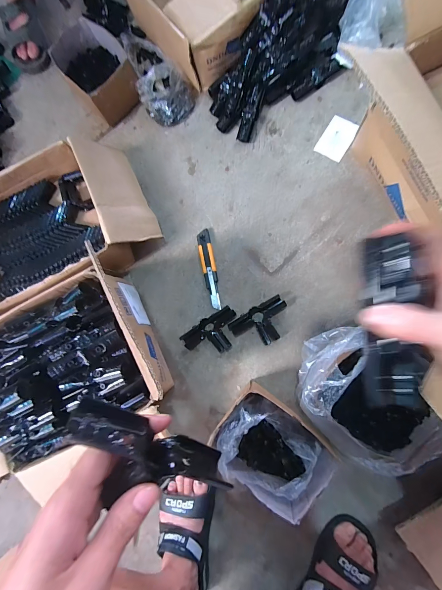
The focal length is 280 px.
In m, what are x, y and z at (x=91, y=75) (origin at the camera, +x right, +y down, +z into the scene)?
(-0.339, -0.573, 0.739)

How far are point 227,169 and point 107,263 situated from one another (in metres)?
0.36

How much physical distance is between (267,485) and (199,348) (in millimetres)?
293

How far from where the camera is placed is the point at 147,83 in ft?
2.20

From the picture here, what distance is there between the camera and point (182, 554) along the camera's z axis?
0.53 m

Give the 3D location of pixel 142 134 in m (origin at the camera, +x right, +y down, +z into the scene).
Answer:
(-0.204, -0.419, 0.738)

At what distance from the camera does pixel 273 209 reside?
0.66 meters

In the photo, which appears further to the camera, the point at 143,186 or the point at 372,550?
the point at 143,186

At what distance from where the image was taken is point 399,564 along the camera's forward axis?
21.54 inches

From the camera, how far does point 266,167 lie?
0.67m

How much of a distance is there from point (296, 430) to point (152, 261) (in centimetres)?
48.9

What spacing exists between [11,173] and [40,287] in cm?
26.6

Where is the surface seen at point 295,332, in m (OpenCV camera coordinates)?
(0.164, 0.082, 0.623)

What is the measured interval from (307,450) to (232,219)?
1.690ft

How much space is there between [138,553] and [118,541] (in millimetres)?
584

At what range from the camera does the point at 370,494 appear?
1.875ft

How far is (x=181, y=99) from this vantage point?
27.67 inches

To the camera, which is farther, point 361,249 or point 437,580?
point 437,580

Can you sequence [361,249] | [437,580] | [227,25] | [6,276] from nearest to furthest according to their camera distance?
[361,249], [437,580], [227,25], [6,276]

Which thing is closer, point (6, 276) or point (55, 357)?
point (55, 357)

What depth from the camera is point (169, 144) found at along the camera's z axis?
72.3 cm

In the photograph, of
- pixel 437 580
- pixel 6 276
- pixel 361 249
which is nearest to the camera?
pixel 361 249

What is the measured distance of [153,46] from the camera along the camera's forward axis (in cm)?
74.7
